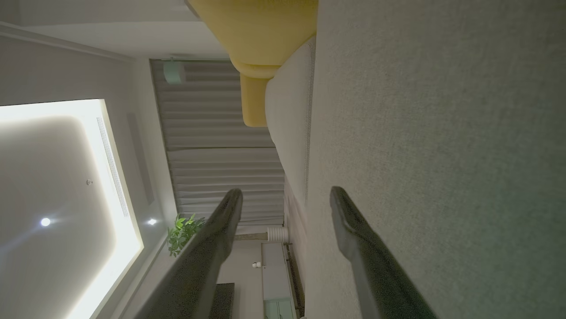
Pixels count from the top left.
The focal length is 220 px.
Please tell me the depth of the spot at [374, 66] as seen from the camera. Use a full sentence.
Measured from the camera, the spot at [374, 66] is 182 millimeters away.
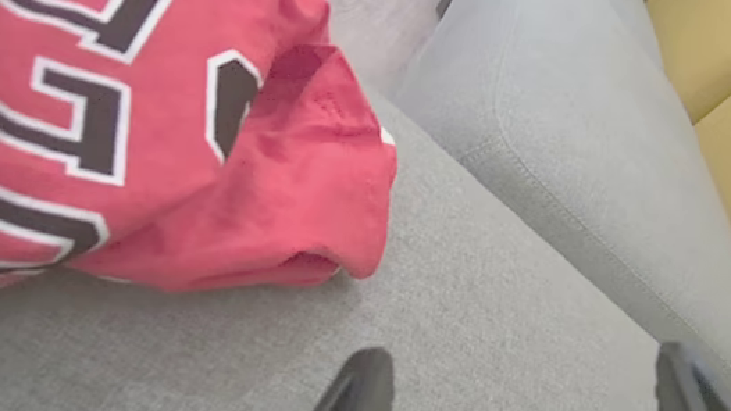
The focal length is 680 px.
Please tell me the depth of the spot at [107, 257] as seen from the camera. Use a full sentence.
Measured from the camera, the spot at [107, 257] is 191 millimeters away.
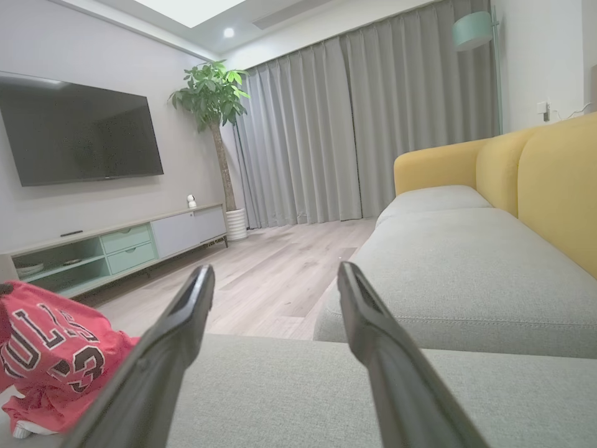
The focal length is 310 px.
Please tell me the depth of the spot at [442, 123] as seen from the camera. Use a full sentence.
Measured from the camera, the spot at [442, 123] is 3450 millimeters away.
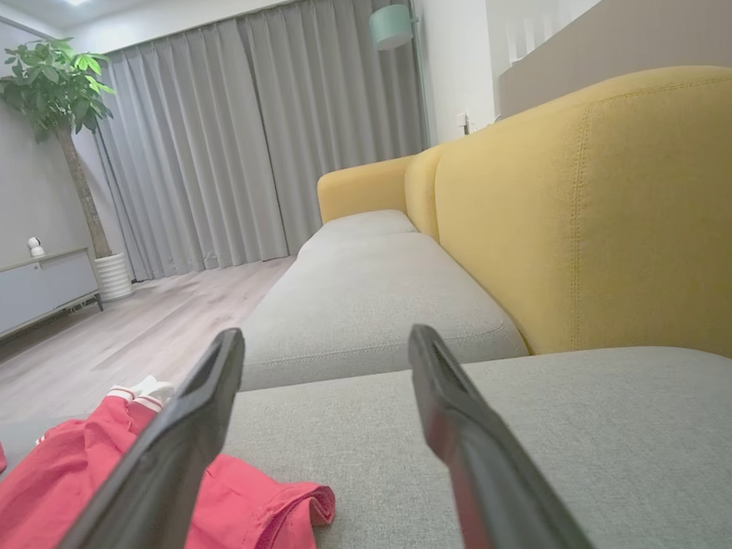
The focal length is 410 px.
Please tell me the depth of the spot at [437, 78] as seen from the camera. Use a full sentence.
Measured from the camera, the spot at [437, 78] is 2921 millimeters away.
